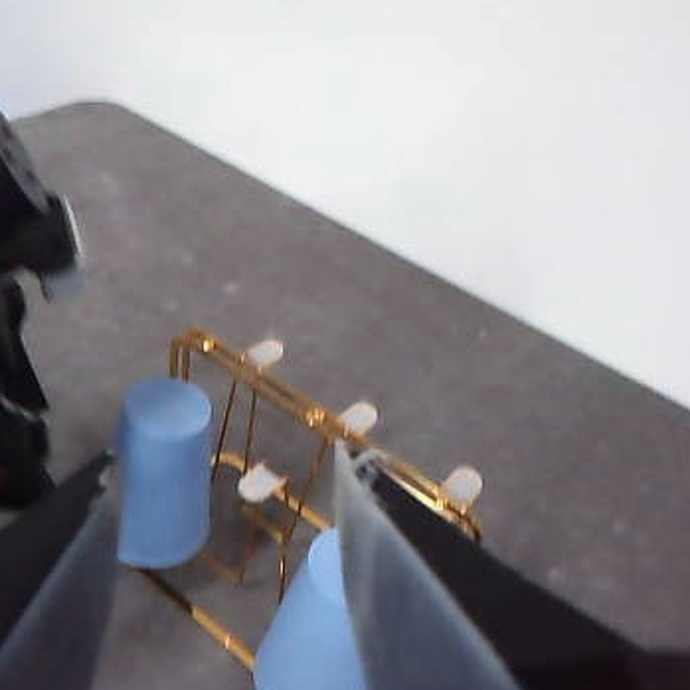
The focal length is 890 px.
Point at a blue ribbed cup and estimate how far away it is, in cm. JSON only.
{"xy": [165, 422], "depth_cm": 54.7}
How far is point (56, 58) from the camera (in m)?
1.21
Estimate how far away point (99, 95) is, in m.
1.19
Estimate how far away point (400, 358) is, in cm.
85.4
